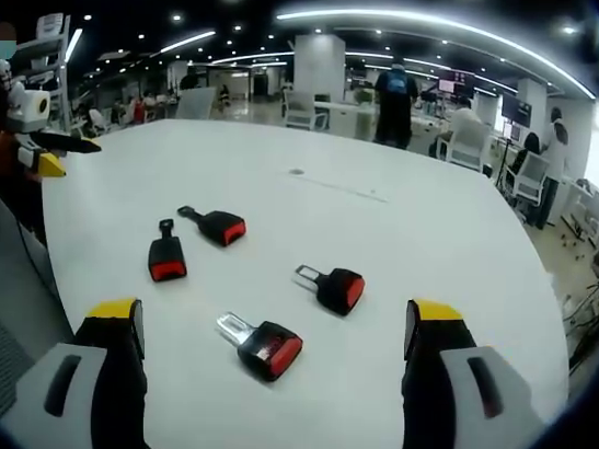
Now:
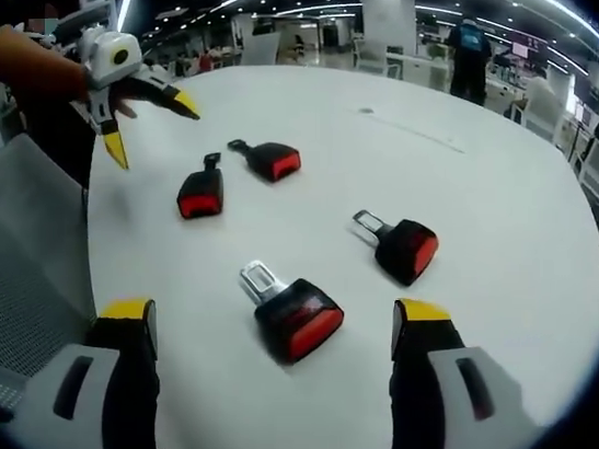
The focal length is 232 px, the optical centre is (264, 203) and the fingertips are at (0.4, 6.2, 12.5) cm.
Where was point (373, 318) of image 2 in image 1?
[325, 343]
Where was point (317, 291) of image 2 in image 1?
[280, 328]
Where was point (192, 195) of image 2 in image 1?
[161, 261]
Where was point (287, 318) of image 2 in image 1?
[263, 349]
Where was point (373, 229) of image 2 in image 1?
[312, 278]
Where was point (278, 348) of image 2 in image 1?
[258, 375]
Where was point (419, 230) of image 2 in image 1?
[348, 275]
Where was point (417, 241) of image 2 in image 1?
[347, 283]
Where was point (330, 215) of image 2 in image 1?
[276, 271]
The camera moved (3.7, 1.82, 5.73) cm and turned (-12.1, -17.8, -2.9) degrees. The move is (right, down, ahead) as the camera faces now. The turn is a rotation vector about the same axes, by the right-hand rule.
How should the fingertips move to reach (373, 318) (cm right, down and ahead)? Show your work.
Same point in image 1: (325, 343)
Lens distortion: too large to triangulate
Depth ≈ 14.7 cm
Right of the camera ≈ 8.4 cm
Down from the camera ≈ 8.8 cm
From the fingertips = (right, down, depth) - fingertips = (8.4, 8.8, 14.7) - (0.4, 6.2, 12.5) = (8.0, 2.6, 2.2) cm
Would the fingertips close on that exact spot? no
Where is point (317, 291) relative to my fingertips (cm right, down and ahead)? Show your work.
Same point in image 1: (280, 328)
Lens distortion: too large to triangulate
Depth ≈ 14.5 cm
Right of the camera ≈ 3.5 cm
Down from the camera ≈ 5.9 cm
From the fingertips = (right, down, depth) - fingertips = (3.5, 5.9, 14.5) - (0.4, 6.2, 12.5) = (3.1, -0.3, 2.0) cm
Would the fingertips close on that exact spot? no
